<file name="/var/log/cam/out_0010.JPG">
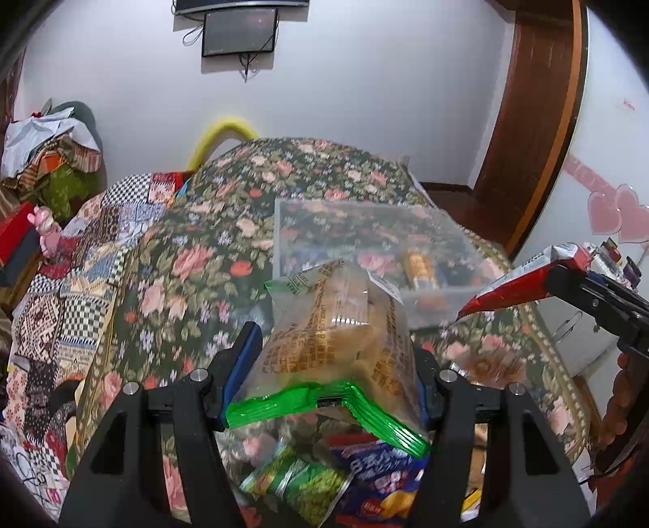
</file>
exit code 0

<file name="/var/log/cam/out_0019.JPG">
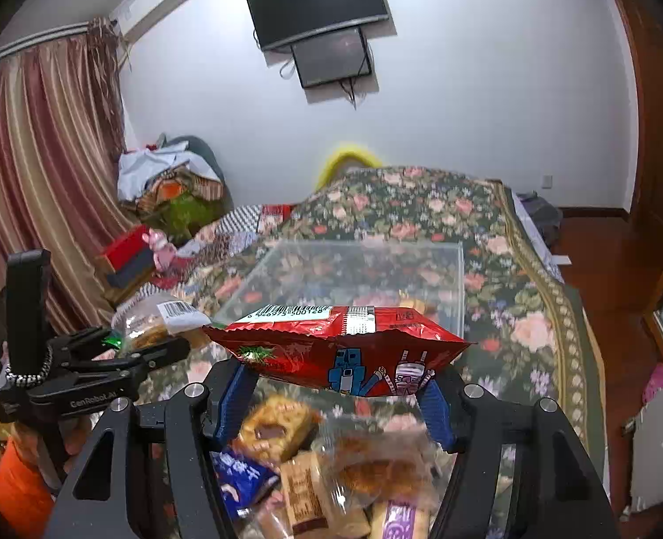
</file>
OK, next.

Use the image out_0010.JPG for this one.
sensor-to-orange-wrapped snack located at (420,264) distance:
32.0 cm
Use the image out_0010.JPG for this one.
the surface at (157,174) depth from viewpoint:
75.6 cm
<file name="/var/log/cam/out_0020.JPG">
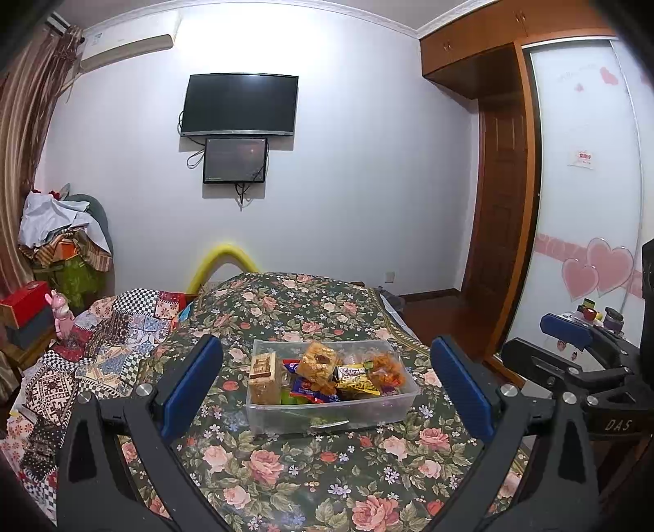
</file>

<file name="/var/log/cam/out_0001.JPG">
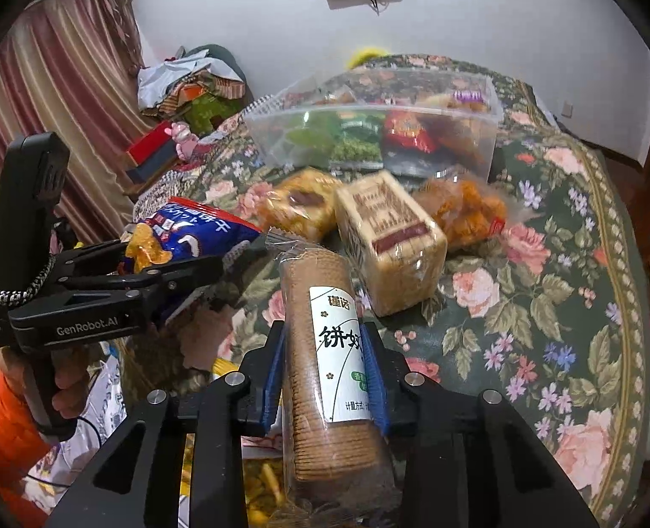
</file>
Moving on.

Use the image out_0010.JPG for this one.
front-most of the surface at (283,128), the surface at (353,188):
The surface at (353,188)
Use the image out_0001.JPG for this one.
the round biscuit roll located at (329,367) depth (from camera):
8.7 cm
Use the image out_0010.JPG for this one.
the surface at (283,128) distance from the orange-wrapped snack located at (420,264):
137.9 cm
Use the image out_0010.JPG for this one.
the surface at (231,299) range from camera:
26.6 cm
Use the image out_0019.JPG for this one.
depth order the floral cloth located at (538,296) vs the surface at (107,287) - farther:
The surface at (107,287)
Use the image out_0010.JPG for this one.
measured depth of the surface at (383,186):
63.7 cm
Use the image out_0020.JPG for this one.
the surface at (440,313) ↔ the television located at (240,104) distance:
221.8 cm
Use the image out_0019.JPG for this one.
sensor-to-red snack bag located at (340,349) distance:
8.3 cm
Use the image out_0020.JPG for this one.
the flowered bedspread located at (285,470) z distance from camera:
24.8 cm
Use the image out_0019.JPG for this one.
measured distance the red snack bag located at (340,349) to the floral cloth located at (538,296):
32.2 cm
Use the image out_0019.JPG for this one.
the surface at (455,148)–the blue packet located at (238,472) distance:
164.3 cm
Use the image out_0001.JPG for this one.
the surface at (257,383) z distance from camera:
7.5 cm
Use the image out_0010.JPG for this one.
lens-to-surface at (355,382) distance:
7.2 cm
